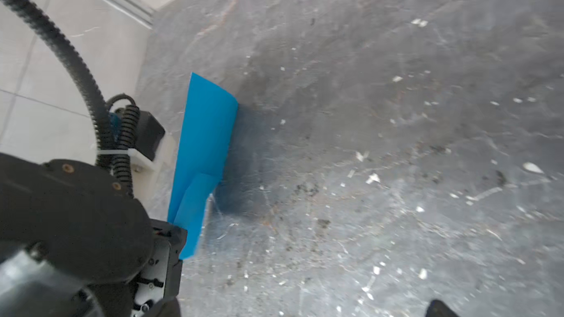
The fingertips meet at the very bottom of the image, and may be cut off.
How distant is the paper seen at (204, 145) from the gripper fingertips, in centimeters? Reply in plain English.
Straight-line range from the fingertips to the paper seen at (204, 145): 27.3 centimeters.
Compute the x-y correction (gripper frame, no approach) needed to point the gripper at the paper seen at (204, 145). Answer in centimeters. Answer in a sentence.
The alignment correction needed for the paper seen at (204, 145) in gripper coordinates is 11.4 centimeters left and 5.5 centimeters down.
